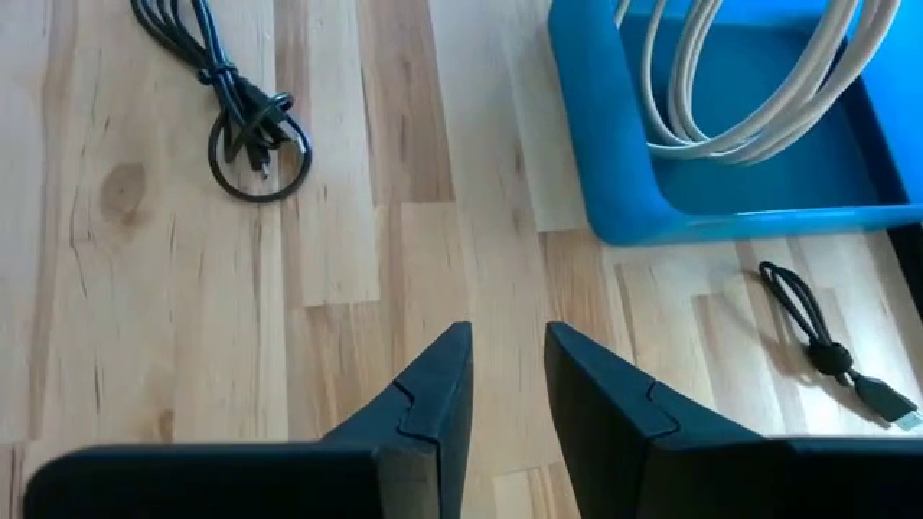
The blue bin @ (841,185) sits 347 millimeters from the gripper's fingertips.
